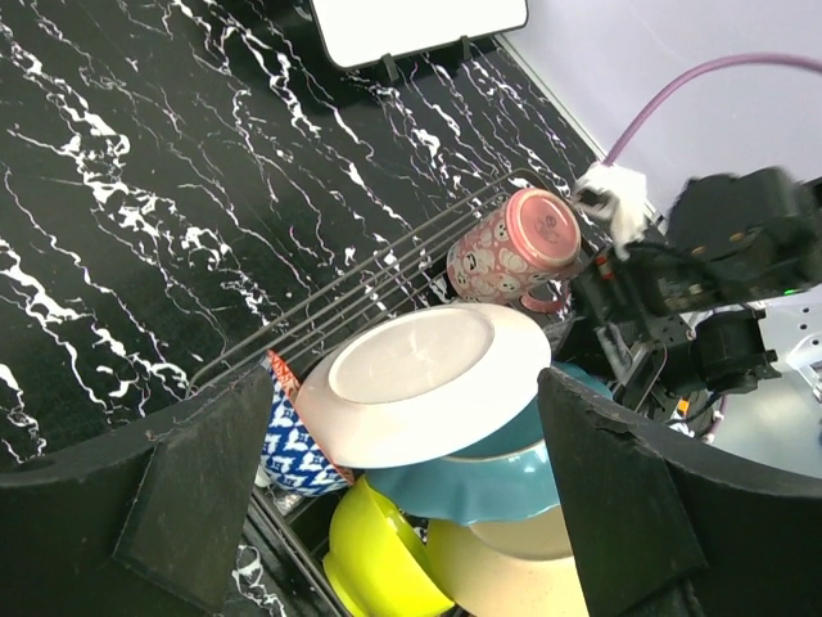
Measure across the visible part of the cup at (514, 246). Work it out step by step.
True span ~ 12.0 cm
Endpoints: (461, 238), (577, 256)
Apparent span = sqrt((577 - 461)**2 + (256 - 238)**2) = 117 px
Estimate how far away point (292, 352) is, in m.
0.465
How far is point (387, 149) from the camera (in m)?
0.599
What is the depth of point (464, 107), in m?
0.685
